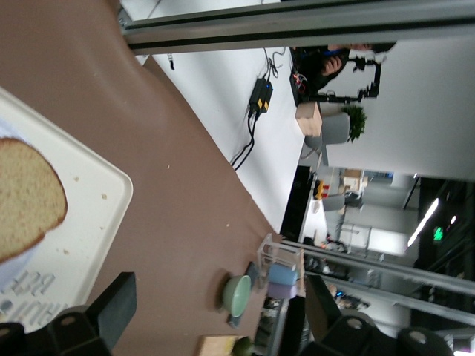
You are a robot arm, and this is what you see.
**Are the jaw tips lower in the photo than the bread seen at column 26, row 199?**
Yes.

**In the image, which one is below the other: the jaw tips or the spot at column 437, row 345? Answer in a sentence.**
In the image, the spot at column 437, row 345 is below the jaw tips.

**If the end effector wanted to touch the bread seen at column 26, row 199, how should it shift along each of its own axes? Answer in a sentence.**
In the end effector's own frame, reaching the bread seen at column 26, row 199 takes a move of 8.0 inches left, 1.3 inches up and 4.8 inches forward.

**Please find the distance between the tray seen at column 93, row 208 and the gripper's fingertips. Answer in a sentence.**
Measured at the fingertips, my distance to the tray seen at column 93, row 208 is 14.4 inches.

